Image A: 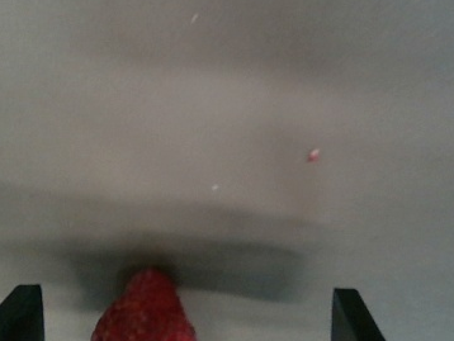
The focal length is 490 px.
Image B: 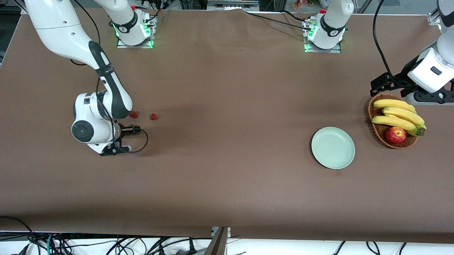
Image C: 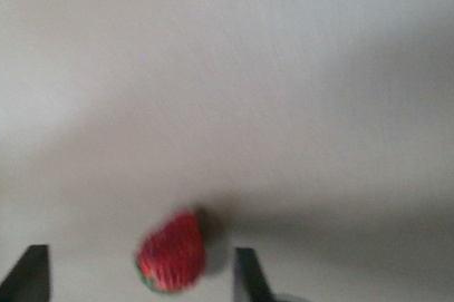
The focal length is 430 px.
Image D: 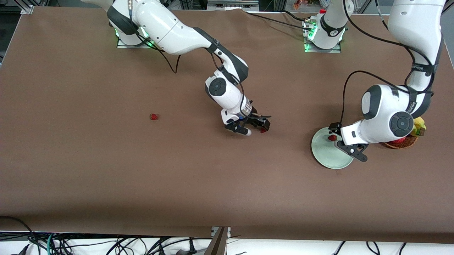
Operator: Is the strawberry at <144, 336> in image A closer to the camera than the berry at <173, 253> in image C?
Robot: Yes.
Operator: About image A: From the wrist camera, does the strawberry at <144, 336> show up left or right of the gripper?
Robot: Left.
